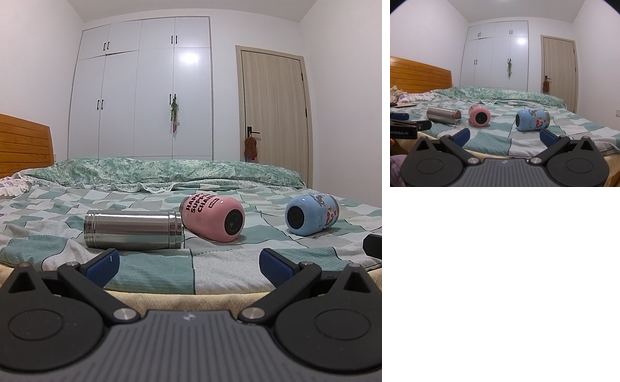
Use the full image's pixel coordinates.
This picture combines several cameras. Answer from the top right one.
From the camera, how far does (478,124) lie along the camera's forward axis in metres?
0.379

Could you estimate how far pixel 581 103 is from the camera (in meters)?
1.900

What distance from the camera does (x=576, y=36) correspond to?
179.8 centimetres

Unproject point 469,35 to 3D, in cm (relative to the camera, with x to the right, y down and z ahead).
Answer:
(-100.8, -191.4, 241.0)

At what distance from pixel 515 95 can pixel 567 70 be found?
65.37 inches

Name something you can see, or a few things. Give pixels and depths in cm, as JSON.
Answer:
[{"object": "blue cup", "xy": [532, 120], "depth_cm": 34.9}]

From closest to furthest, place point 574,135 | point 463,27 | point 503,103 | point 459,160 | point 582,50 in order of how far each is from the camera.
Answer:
point 459,160 → point 574,135 → point 503,103 → point 582,50 → point 463,27

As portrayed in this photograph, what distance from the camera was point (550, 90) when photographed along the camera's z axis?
2.150 metres

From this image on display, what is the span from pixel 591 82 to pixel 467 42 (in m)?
3.097

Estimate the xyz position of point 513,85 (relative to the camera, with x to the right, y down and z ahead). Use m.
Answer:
(0.180, -0.408, 2.290)

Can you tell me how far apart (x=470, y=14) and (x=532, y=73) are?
7.580 feet

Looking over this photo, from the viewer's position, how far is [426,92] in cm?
121.1

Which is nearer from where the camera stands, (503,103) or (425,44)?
(503,103)

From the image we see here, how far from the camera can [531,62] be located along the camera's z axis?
2182 mm

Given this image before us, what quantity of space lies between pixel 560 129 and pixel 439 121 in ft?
1.557

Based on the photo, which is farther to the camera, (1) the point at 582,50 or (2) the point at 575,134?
(1) the point at 582,50

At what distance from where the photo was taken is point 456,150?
0.217ft

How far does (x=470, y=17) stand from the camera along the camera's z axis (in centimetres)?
214.2
